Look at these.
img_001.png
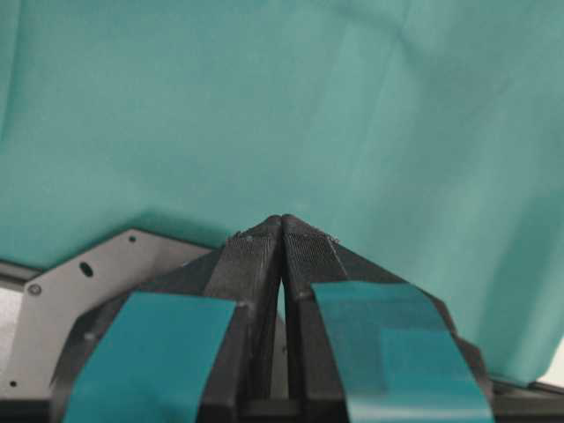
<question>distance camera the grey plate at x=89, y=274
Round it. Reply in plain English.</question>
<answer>0.41 metres or so.</answer>
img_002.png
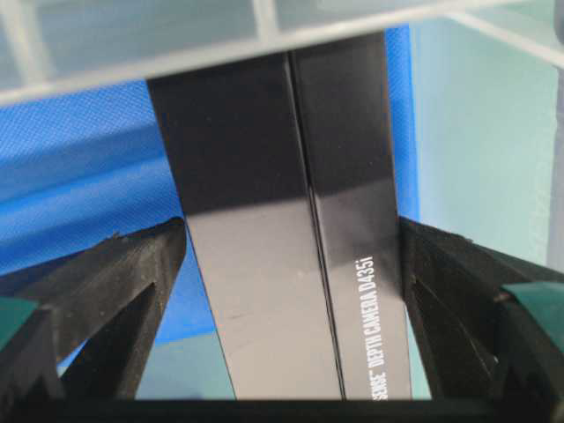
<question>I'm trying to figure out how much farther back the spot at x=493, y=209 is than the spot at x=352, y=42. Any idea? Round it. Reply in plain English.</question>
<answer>Roughly 0.07 metres farther from the camera.</answer>
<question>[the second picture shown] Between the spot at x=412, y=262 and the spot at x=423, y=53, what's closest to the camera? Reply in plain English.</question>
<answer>the spot at x=412, y=262</answer>
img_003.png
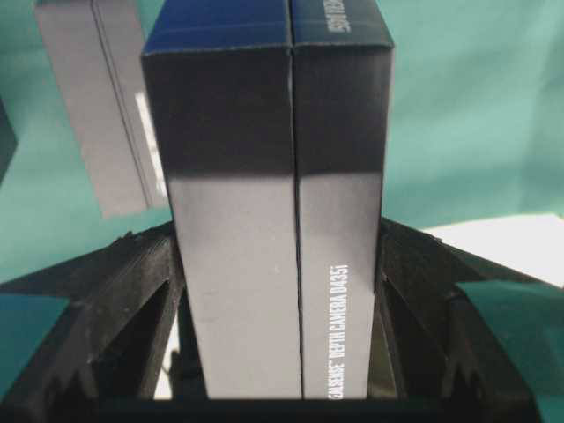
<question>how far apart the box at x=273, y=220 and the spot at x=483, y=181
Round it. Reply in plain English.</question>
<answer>That's roughly 0.45 metres.</answer>
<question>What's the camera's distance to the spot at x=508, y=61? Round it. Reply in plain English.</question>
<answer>0.48 metres.</answer>
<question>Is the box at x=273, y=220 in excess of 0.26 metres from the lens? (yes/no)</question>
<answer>No</answer>
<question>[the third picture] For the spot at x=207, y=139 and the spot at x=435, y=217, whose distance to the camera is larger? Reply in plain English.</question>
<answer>The spot at x=435, y=217 is more distant.</answer>
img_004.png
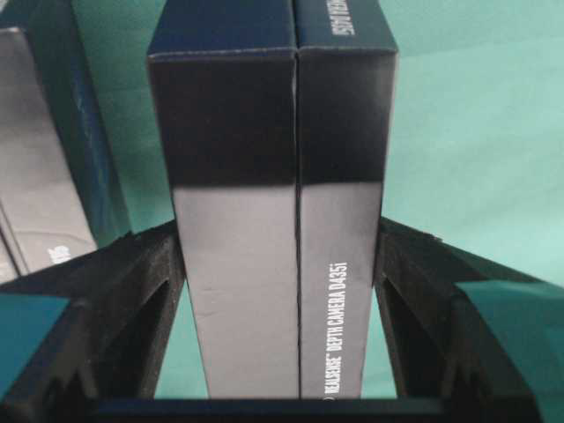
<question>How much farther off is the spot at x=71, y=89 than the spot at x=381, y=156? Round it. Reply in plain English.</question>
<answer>About 0.04 metres further away.</answer>
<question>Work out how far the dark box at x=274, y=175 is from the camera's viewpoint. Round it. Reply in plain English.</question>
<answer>0.13 metres from the camera.</answer>
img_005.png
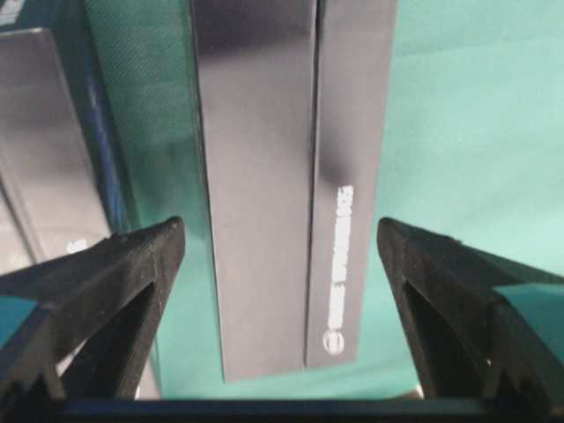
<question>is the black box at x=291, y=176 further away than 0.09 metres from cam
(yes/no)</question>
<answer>Yes</answer>
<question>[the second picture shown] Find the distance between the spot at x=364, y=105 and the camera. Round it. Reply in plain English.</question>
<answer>Its depth is about 0.13 metres.</answer>
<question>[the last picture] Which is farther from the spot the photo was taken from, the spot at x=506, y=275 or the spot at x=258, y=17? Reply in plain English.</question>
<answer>I'd go with the spot at x=258, y=17.</answer>
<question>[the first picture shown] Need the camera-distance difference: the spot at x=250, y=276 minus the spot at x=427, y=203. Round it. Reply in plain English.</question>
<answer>I'd say -0.32 metres.</answer>
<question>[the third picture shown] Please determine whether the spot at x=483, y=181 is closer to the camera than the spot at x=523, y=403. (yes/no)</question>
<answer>No</answer>
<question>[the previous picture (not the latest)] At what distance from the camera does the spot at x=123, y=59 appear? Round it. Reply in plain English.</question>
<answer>About 0.22 metres from the camera.</answer>
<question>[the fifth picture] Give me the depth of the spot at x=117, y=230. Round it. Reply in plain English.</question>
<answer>About 0.17 metres from the camera.</answer>
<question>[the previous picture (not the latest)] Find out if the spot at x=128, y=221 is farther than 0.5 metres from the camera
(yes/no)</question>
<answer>No</answer>
